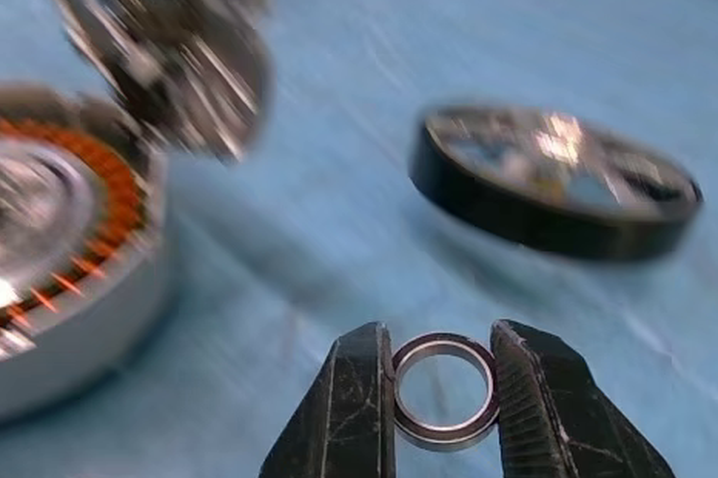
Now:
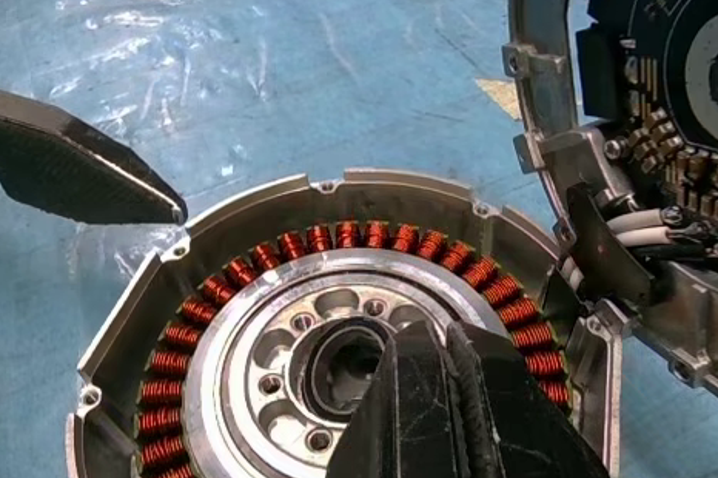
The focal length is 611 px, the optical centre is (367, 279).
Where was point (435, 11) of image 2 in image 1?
out of view
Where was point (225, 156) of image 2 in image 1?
out of view
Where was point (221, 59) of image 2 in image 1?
out of view
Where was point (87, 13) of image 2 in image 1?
out of view
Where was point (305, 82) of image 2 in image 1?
out of view
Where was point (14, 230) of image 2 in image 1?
out of view
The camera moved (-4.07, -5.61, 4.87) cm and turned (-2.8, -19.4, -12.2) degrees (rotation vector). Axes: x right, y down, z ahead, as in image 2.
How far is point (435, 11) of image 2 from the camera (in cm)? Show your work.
Match in image 1: out of view, so can't triangulate
Depth ≈ 23.8 cm
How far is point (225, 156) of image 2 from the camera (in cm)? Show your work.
Match in image 1: out of view, so can't triangulate
Depth ≈ 19.3 cm
